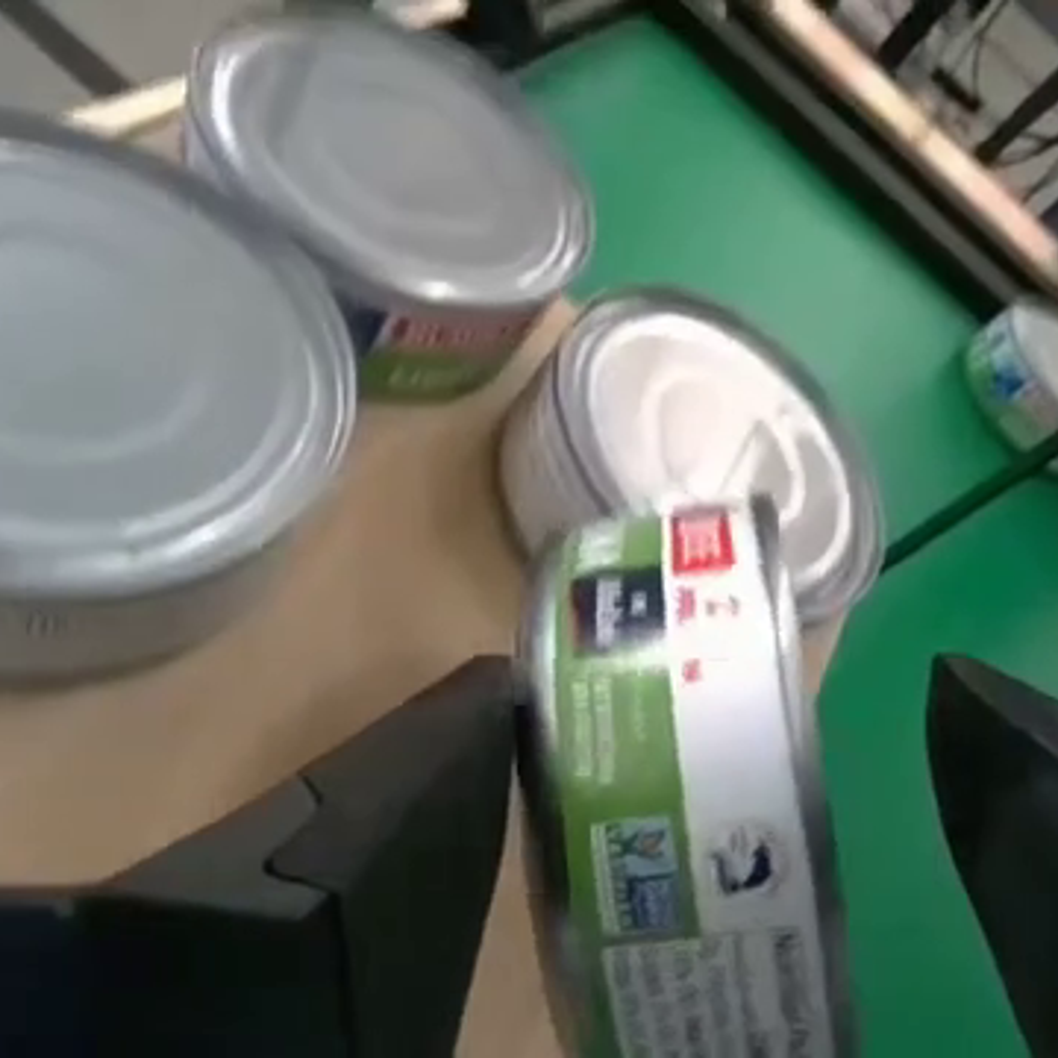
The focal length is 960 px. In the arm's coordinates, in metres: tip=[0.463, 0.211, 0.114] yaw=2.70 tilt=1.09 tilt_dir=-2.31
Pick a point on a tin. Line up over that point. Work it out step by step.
Tin: pixel (683, 771)
Spot straight below the gripper: (732, 703)
Offset right in the picture ≈ -0.013 m
Offset up in the picture ≈ -0.015 m
Picture right, in the arm's axes = (cos(yaw), sin(yaw)) = (cos(2.70), sin(2.70)) = (-0.904, 0.427)
Picture up, in the arm's axes = (-sin(yaw), cos(yaw)) = (-0.427, -0.904)
Move = offset right × picture right + offset up × picture up = -0.013 × (-0.904, 0.427) + (-0.015) × (-0.427, -0.904) = (0.018, 0.008) m
New position = tip + move = (0.463, 0.211) + (0.018, 0.008) = (0.481, 0.219) m
Length of the move = √(0.018² + 0.008²) = 0.01970 m
Lined up before the move (within 0.02 m)? 0.01970 < 0.02, so yes
